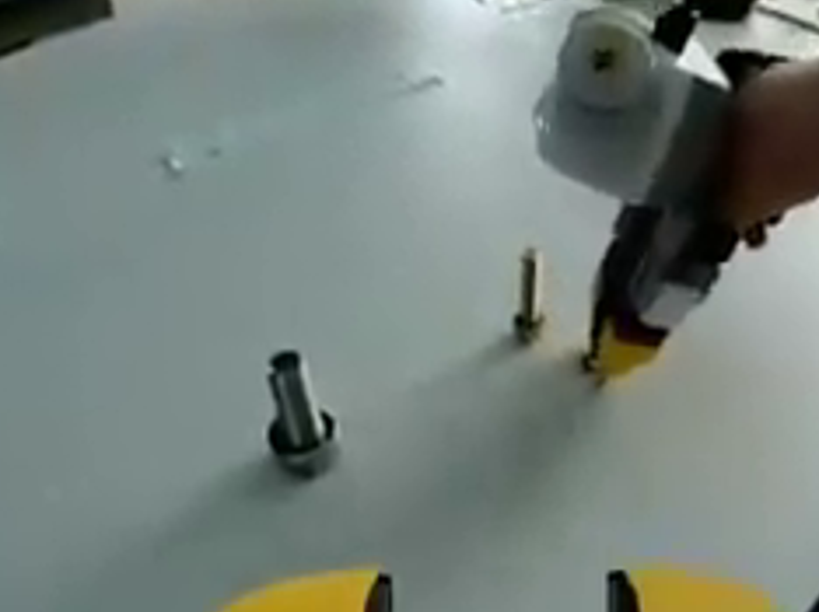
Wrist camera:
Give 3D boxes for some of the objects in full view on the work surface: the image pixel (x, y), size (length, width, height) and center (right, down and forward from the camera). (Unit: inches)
- silver metal bolt: [299, 424], [0.8, 0.5, 2.5], [-2.0, 2.1, 13.6] in

